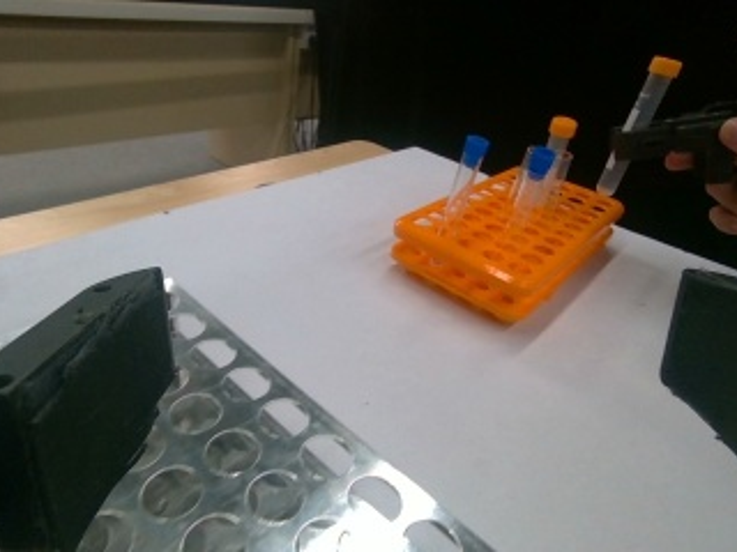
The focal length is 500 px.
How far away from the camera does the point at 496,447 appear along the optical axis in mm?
286

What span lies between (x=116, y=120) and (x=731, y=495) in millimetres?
1686

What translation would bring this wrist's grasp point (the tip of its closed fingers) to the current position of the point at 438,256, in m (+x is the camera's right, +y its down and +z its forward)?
(0.045, -0.017, 0.276)

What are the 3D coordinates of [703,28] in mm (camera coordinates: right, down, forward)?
(617, -457, 920)

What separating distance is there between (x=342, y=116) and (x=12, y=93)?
0.885 m

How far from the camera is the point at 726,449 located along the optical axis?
1.012 ft

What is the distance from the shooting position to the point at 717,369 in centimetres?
8.2

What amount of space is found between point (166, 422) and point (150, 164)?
2239 millimetres

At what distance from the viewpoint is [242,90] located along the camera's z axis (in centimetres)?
176.8

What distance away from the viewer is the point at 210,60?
5.340 feet

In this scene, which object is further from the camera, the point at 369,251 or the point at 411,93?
the point at 411,93

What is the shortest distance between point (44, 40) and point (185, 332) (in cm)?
145.0

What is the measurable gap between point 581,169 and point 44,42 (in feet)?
4.564

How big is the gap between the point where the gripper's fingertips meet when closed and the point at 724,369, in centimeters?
5.9

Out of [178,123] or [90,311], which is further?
[178,123]

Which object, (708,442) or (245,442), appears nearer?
(245,442)

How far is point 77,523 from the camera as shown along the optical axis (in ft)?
0.210

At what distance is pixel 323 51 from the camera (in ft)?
4.842

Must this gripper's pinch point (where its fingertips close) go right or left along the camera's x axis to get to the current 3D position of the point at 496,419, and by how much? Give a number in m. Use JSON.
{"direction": "right", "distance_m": 0.069}

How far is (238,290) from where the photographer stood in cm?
37.8

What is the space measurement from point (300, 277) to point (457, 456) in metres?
0.194

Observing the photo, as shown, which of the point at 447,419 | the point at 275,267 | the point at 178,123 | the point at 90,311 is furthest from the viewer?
the point at 178,123

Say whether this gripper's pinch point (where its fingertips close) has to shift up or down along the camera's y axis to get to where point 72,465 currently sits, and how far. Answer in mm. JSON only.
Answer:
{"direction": "down", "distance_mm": 22}

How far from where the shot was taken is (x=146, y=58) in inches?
58.37

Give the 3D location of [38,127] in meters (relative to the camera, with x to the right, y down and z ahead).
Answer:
(-0.921, -0.414, 1.371)

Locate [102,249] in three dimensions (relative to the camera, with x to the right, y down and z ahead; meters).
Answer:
(-0.215, -0.021, 0.400)

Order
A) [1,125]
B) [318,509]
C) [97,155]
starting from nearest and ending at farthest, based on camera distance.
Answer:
[318,509] → [1,125] → [97,155]
